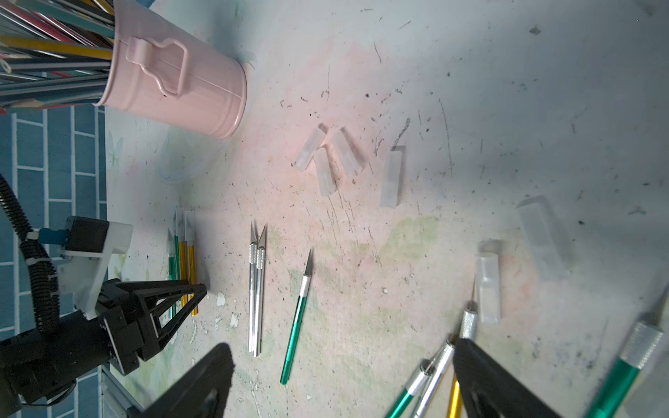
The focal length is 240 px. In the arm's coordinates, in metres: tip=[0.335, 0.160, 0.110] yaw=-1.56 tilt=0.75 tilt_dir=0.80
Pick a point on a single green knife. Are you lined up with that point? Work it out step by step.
Single green knife: at (297, 323)
Going straight down, the gripper lands at: (411, 292)
Offset right in the image ≈ -0.111 m
Offset up in the image ≈ -0.044 m
Image right, in the arm's axes = (cos(yaw), sin(yaw)) = (cos(-1.56), sin(-1.56)) = (0.011, -1.000)
Image up, in the arm's axes = (-sin(yaw), cos(yaw)) = (1.000, 0.011)
Move = offset right × image right + offset up × image up = -0.111 × (0.011, -1.000) + (-0.044) × (1.000, 0.011) = (-0.045, 0.111) m
Target = tip + move = (0.335, 0.160) + (-0.045, 0.111) = (0.290, 0.271) m
Distance to move = √((-0.045)² + 0.111²) = 0.120 m
Lined up (within 0.02 m)? 0.120 ≥ 0.02, so no
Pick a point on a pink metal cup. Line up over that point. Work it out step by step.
Pink metal cup: at (182, 79)
Going straight down, the gripper lands at: (411, 292)
Offset right in the image ≈ -0.186 m
Offset up in the image ≈ 0.173 m
Image right, in the arm's axes = (cos(yaw), sin(yaw)) = (cos(-1.56), sin(-1.56)) = (0.011, -1.000)
Image up, in the arm's axes = (-sin(yaw), cos(yaw)) = (1.000, 0.011)
Move = offset right × image right + offset up × image up = -0.186 × (0.011, -1.000) + 0.173 × (1.000, 0.011) = (0.171, 0.188) m
Target = tip + move = (0.335, 0.160) + (0.171, 0.188) = (0.506, 0.348) m
Distance to move = √(0.171² + 0.188²) = 0.254 m
Lined up before the move (within 0.02 m)? 0.254 ≥ 0.02, so no
